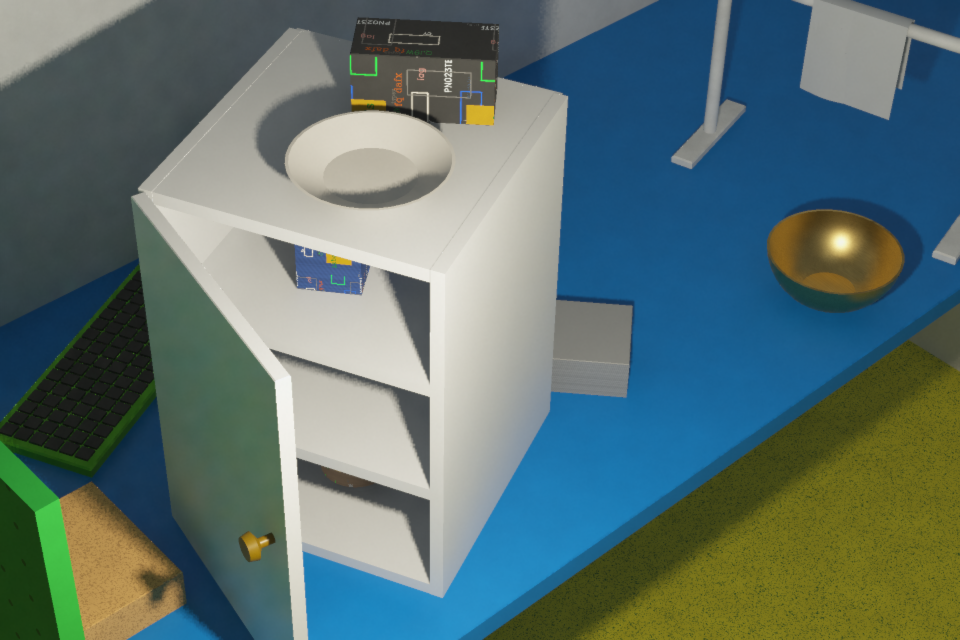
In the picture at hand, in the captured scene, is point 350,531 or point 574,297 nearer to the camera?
point 350,531

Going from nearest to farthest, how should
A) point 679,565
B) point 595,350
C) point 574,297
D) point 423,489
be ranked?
1. point 423,489
2. point 595,350
3. point 574,297
4. point 679,565

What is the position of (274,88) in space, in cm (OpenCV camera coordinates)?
(-20.0, -22.5, 181.9)

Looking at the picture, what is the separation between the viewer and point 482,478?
1901mm

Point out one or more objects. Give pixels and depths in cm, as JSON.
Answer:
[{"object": "plate", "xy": [370, 160], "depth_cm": 172.5}, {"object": "bowl", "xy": [834, 259], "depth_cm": 228.8}]

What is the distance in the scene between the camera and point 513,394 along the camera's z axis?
1926mm

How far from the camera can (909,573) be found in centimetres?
285.5

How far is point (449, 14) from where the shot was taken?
8.059 ft

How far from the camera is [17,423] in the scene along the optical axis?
6.685 feet

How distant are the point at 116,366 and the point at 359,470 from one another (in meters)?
0.428

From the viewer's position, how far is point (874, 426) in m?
3.100

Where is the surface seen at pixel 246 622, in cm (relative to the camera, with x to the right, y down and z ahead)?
(-22.9, 29.7, 183.7)

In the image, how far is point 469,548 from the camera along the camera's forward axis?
1.927 metres

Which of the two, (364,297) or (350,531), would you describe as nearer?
(364,297)

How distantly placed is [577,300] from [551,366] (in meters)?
0.211

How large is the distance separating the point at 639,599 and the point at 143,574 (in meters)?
1.139

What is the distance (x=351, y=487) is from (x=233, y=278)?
292 mm

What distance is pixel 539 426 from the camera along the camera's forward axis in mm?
2067
